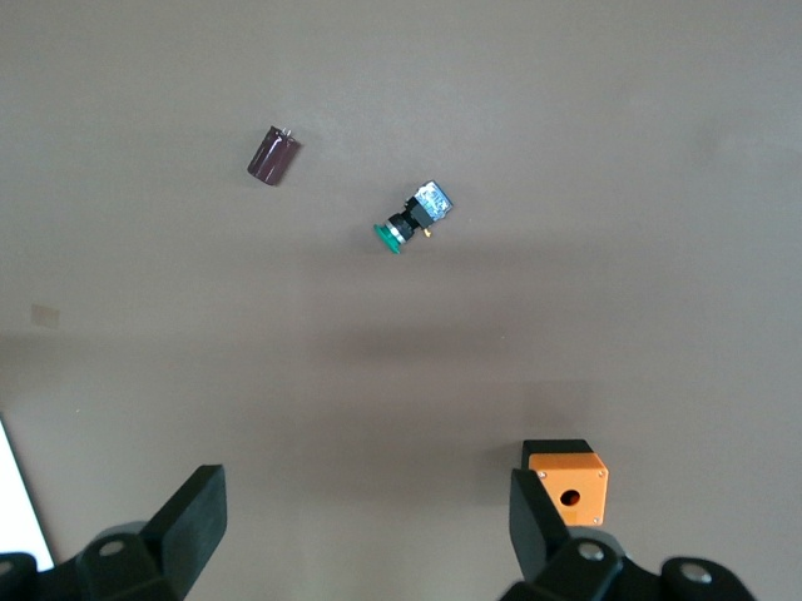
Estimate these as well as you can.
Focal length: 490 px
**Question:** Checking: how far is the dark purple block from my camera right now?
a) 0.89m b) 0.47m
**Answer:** b

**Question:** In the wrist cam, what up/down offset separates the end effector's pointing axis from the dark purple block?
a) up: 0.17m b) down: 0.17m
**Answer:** a

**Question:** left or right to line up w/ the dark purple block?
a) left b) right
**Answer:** a

